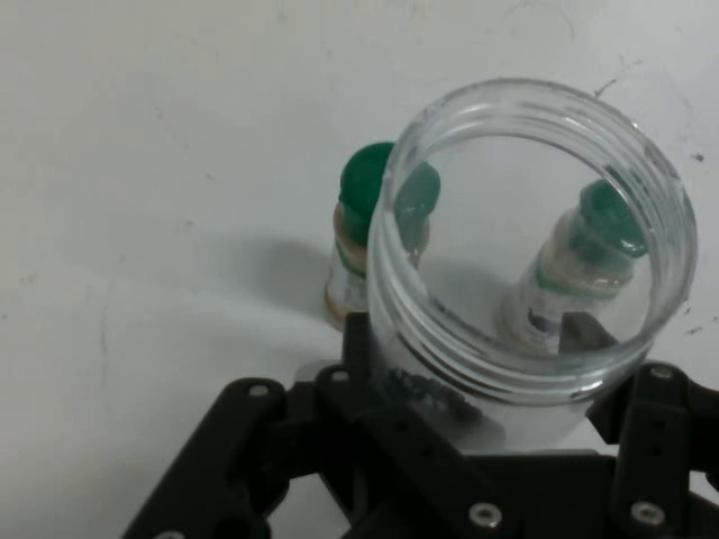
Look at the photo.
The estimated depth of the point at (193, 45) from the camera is 407 mm.
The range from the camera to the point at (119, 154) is 363 mm.
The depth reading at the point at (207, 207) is 353 mm.
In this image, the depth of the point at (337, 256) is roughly 282 mm.
